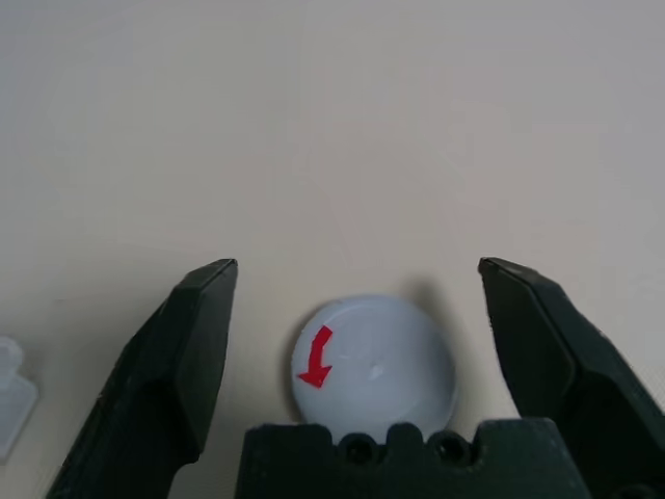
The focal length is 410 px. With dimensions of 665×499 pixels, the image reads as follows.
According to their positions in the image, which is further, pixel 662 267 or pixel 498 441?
pixel 662 267

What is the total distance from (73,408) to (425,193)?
5.68 inches

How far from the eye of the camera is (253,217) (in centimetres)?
16.5

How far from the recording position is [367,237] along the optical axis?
157mm

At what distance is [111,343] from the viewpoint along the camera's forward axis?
0.443 ft

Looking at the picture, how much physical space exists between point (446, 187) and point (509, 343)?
0.086 m

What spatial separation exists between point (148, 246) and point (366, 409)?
102 millimetres

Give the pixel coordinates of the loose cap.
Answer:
(372,361)

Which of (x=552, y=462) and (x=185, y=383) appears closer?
(x=552, y=462)

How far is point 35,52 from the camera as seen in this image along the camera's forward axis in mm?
254

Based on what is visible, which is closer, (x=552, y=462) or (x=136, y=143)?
(x=552, y=462)

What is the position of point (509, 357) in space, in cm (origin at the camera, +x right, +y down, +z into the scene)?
(4.5, 2.6, 10.0)

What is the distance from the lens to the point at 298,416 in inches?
4.76

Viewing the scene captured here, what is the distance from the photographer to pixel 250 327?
0.449ft

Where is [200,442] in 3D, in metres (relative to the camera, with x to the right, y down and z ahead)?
(-0.026, 0.040, 0.085)

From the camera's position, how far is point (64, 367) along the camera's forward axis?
5.11 inches

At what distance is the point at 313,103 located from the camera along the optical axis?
209mm

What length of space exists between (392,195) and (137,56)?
18.5cm
